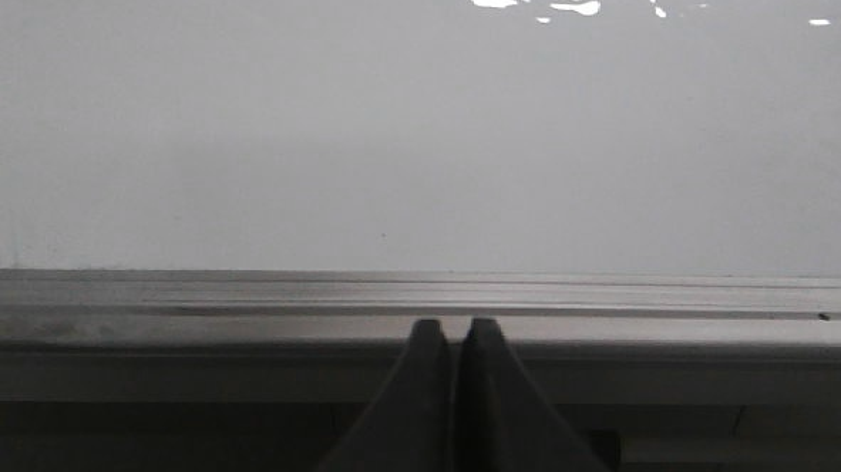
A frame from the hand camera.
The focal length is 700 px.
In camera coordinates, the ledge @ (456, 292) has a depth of 0.184 meters.
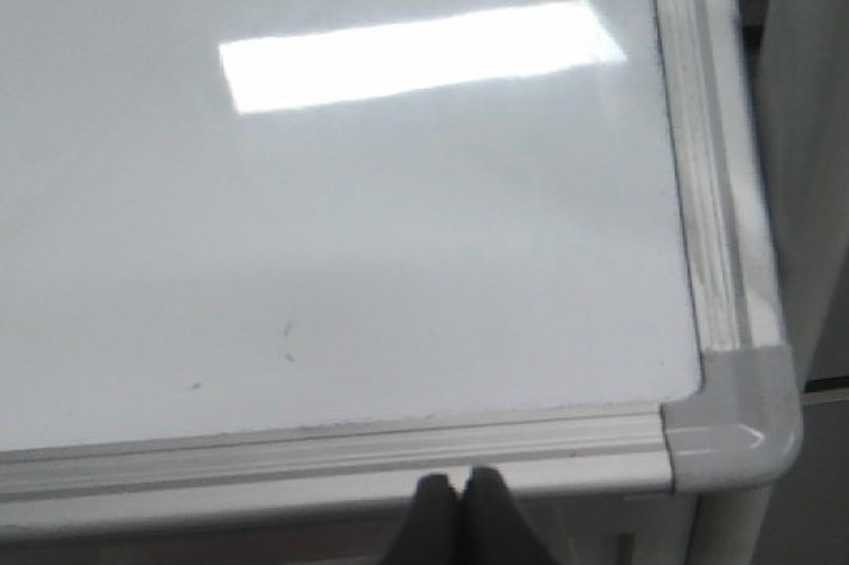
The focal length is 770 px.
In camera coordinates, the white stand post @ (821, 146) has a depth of 0.167 meters.
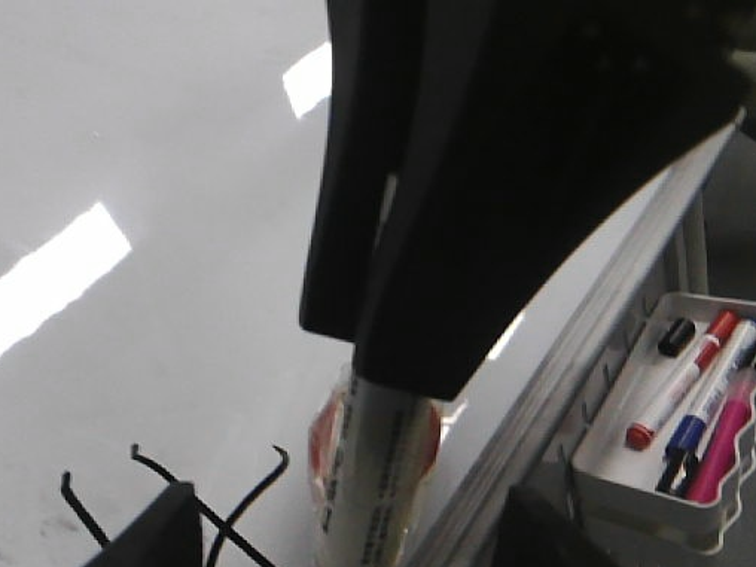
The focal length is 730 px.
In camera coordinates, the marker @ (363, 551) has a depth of 0.143 meters.
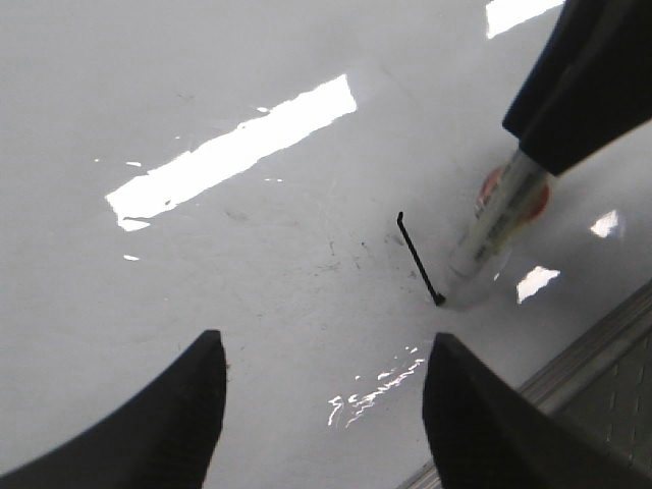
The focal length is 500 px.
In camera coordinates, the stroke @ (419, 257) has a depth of 0.261 meters.
